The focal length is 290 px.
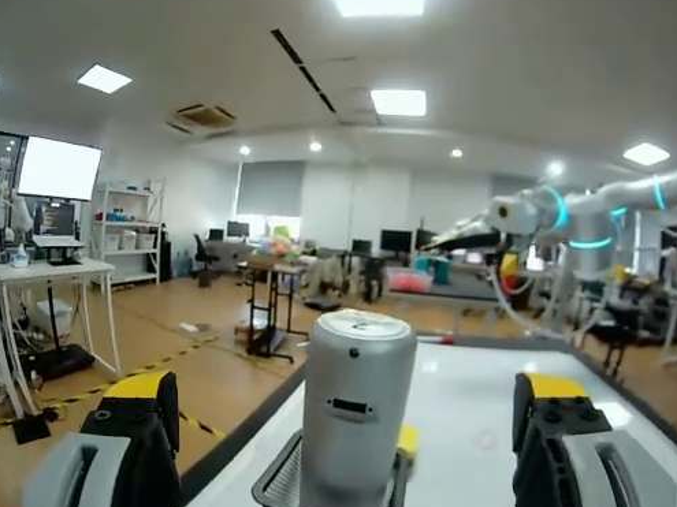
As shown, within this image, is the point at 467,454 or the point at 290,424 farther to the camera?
the point at 290,424

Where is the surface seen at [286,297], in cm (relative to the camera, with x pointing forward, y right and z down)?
(370.9, -67.7, 57.0)

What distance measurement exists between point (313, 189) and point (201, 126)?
2274 mm

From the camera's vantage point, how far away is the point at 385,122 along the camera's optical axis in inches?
141.69

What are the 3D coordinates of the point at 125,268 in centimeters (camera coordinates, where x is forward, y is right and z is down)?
(359.6, -330.3, 23.7)

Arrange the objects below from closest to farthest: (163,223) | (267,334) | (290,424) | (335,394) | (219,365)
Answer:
(335,394)
(290,424)
(219,365)
(267,334)
(163,223)

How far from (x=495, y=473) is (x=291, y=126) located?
14.559ft

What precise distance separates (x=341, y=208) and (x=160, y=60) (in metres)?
3.688

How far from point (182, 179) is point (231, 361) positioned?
392.1 cm

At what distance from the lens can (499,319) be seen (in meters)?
3.636

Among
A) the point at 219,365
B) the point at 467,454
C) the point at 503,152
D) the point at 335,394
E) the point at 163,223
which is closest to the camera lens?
the point at 335,394

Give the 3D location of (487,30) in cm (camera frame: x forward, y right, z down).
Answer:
(148.5, 110.6, -169.3)

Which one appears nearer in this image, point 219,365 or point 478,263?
point 219,365

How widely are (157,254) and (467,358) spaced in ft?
15.541

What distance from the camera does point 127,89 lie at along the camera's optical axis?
240.6 centimetres

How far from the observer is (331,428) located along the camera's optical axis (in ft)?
0.363

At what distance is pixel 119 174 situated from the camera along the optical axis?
3.449 meters

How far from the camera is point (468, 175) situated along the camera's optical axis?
14.620ft

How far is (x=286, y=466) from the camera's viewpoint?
0.474ft

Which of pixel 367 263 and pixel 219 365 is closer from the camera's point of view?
pixel 219 365

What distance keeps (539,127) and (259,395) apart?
13.332 ft

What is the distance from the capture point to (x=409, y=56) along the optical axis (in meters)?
2.080

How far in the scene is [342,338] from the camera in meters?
0.109
